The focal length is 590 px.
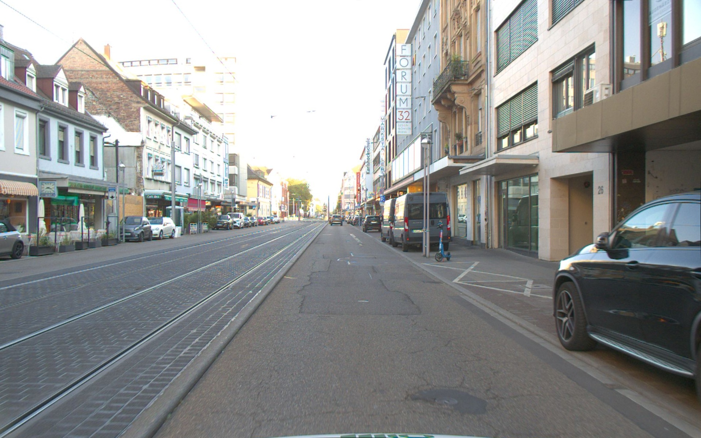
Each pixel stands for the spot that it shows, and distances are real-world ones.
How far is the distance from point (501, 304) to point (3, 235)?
19000 mm

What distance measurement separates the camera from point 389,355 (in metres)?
6.55

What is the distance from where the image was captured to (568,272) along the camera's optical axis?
6947 mm

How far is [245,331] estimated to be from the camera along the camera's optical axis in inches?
309

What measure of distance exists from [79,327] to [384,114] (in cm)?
7281

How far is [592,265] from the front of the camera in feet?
21.3

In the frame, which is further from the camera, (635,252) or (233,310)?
(233,310)

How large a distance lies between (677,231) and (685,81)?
17.5 feet

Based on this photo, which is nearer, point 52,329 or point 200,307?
point 52,329

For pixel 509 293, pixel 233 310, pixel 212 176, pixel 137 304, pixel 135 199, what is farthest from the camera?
pixel 212 176

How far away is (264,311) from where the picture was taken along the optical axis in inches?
373

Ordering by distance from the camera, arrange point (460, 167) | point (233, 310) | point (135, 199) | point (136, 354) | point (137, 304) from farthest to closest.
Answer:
point (135, 199) > point (460, 167) > point (137, 304) > point (233, 310) > point (136, 354)

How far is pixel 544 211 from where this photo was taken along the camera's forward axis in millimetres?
19814

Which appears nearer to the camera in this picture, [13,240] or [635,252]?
[635,252]

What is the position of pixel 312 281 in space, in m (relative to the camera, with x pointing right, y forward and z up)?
(-1.03, 13.78, -1.48)

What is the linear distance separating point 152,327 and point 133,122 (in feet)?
151

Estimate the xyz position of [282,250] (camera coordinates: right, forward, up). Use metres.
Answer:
(-3.08, 24.48, -1.40)

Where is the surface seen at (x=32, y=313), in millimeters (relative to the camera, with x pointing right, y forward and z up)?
(-4854, 8836, -1398)

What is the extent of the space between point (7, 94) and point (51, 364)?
27.8m

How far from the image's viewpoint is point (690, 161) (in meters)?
14.6

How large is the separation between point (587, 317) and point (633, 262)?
4.06ft

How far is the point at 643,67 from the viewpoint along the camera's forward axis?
13.3 metres

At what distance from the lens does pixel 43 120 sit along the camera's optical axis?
108ft
